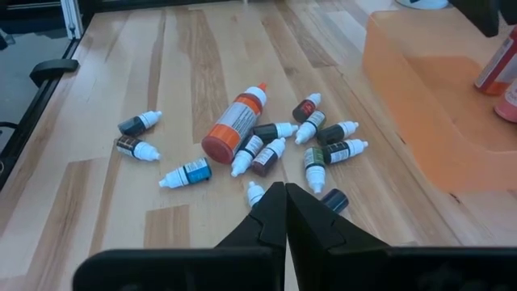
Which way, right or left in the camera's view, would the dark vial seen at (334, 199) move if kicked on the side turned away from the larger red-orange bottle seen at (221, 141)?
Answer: Left
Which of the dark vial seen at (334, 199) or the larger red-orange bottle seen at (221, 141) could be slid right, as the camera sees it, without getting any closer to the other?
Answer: The dark vial
